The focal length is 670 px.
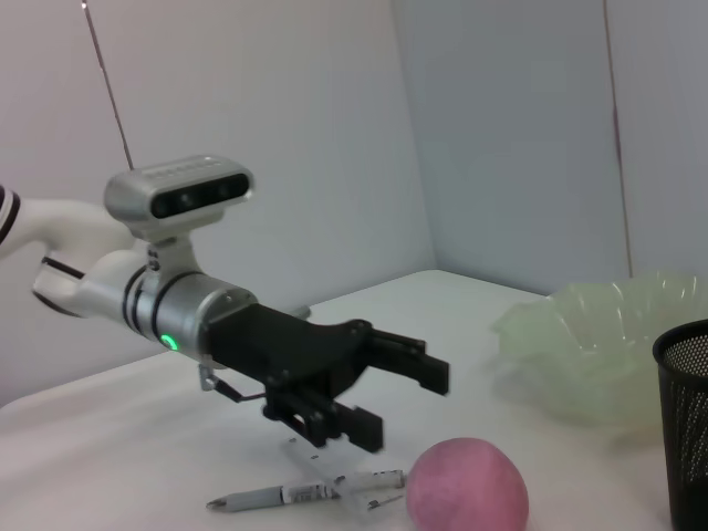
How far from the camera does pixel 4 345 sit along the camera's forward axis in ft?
2.600

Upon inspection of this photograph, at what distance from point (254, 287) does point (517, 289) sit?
347mm

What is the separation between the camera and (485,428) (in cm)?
51.5

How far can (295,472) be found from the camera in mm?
505

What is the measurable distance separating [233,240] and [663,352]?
2.067 feet

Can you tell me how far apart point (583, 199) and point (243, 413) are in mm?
400

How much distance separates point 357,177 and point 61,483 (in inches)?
21.89

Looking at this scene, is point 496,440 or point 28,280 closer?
point 496,440

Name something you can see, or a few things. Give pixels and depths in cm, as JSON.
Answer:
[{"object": "pen", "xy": [303, 490], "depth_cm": 46.5}]

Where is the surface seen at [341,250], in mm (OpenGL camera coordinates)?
(-29, 24, -957)

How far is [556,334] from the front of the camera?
1.960ft

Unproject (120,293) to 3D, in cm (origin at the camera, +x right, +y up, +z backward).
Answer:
(-17.3, -1.9, -48.3)

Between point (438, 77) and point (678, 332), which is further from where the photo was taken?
point (438, 77)

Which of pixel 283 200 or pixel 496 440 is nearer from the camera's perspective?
pixel 496 440

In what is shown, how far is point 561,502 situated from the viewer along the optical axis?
411 mm

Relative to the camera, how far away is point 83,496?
0.530 m

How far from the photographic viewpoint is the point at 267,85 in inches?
34.52

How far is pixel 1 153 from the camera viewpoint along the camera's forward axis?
2.498 ft
